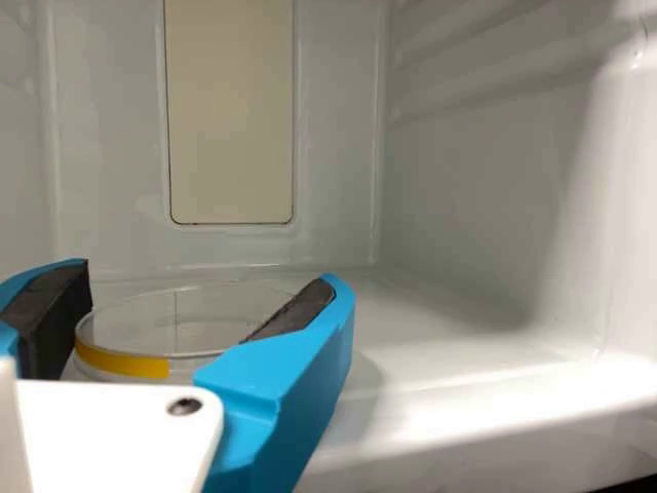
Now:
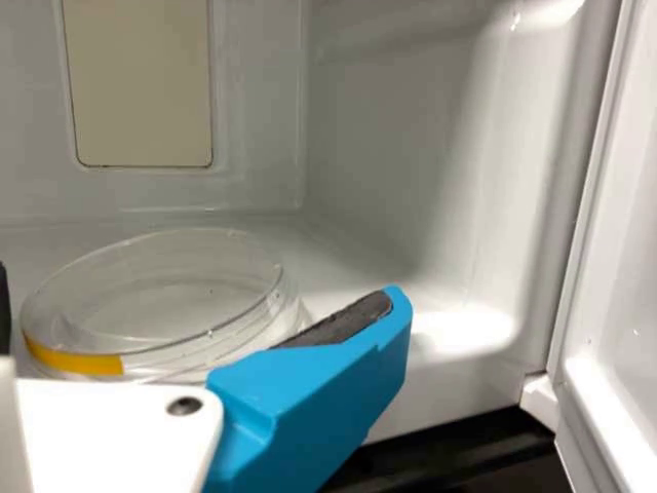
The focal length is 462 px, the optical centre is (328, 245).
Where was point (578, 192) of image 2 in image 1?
out of view
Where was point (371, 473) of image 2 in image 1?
out of view
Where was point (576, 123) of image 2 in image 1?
out of view
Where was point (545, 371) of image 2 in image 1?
out of view
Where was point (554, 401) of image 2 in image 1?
out of view
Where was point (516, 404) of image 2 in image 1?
out of view
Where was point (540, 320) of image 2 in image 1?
out of view
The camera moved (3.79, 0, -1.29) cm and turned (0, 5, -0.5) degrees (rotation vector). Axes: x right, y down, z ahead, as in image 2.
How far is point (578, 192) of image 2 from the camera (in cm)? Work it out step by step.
In image 1: out of view, so can't triangulate
Depth by eye ~ 17.4 cm
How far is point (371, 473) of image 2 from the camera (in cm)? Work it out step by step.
In image 1: out of view, so can't triangulate
Depth by eye ~ 17.6 cm
